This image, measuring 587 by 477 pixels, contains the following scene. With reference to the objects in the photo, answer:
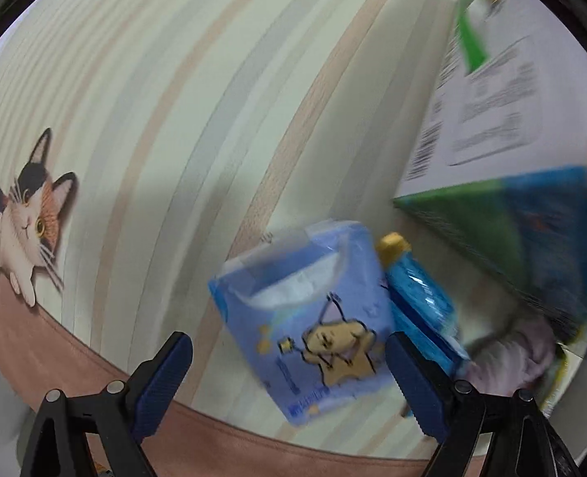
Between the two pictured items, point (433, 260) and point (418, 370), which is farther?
point (433, 260)

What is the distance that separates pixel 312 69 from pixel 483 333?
208mm

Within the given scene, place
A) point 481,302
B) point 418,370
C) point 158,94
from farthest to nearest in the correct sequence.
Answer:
1. point 481,302
2. point 158,94
3. point 418,370

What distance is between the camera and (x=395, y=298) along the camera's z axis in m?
0.11

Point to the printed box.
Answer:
(488, 118)

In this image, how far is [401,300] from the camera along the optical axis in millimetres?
109

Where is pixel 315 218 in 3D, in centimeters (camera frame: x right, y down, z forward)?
(1.1, -1.0, 12.6)

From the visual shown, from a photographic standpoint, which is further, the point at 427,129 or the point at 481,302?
the point at 481,302

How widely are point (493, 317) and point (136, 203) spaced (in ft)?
0.82

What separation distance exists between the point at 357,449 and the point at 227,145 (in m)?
0.23

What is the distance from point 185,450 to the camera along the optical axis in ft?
0.43

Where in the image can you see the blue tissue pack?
[310, 327]

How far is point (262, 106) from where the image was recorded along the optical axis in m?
0.12

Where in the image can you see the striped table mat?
(154, 118)

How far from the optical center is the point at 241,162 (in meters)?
0.12

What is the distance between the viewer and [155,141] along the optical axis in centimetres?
11.7

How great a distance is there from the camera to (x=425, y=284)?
4.29 inches

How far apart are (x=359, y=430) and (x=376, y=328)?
0.351ft

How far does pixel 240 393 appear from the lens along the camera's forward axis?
0.13m

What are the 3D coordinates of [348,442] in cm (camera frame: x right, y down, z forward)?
(4.4, 15.1, 14.2)
